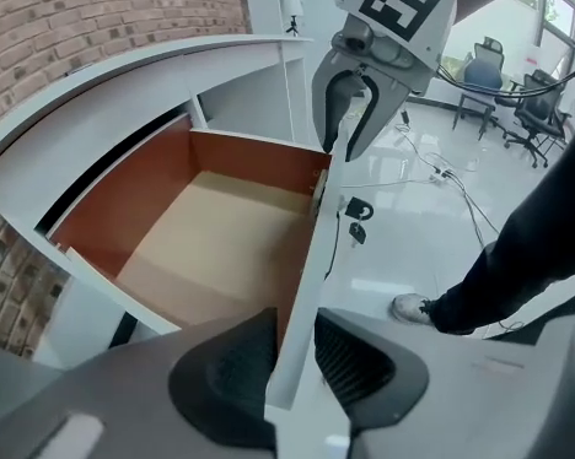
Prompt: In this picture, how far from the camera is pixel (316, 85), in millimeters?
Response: Depth: 174 mm.

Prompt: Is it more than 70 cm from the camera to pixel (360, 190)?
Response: Yes.

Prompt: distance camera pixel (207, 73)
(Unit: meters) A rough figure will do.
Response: 0.28 m.

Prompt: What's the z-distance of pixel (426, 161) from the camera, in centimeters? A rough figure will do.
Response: Pixel (426, 161) sits about 107 cm away.

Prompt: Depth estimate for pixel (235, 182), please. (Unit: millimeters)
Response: 358 mm.

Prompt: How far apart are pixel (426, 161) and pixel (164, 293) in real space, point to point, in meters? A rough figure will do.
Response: 1.54 m

